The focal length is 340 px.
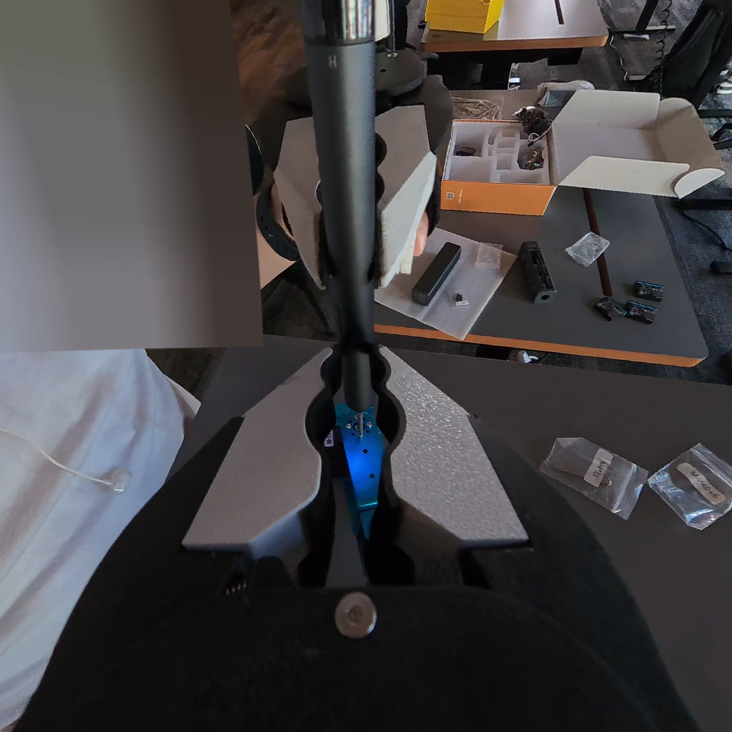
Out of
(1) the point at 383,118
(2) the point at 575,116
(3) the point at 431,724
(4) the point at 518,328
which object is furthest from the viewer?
(2) the point at 575,116

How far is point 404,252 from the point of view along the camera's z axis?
13.0cm

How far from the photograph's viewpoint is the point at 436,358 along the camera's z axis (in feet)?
1.050

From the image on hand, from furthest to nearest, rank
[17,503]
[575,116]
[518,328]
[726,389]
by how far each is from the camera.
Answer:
[575,116] → [518,328] → [726,389] → [17,503]

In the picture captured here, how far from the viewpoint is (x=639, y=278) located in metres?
0.819

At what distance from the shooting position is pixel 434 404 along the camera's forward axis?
3.92 inches

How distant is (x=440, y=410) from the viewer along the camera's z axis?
0.097 m

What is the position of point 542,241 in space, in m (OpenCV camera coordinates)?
(0.463, -0.321, 0.906)

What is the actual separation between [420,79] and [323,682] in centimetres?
22.5

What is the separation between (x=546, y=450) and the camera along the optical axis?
0.265 metres

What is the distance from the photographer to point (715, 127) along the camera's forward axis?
7.790 ft

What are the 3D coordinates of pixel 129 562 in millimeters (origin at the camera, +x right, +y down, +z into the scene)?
(-42, 35, 59)

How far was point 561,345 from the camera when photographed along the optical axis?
73.7cm

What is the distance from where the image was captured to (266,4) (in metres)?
4.904

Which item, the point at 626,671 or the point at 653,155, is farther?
the point at 653,155

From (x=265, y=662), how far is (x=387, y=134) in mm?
179

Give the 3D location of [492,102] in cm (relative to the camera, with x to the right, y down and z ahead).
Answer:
(47.7, -99.0, 132.8)

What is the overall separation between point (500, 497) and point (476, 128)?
4.322 ft

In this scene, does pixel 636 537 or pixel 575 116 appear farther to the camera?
pixel 575 116

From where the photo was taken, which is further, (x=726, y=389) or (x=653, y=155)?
(x=653, y=155)

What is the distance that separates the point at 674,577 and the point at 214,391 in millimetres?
374

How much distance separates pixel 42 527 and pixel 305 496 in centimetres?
22.8

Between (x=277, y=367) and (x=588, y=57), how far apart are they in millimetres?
4390
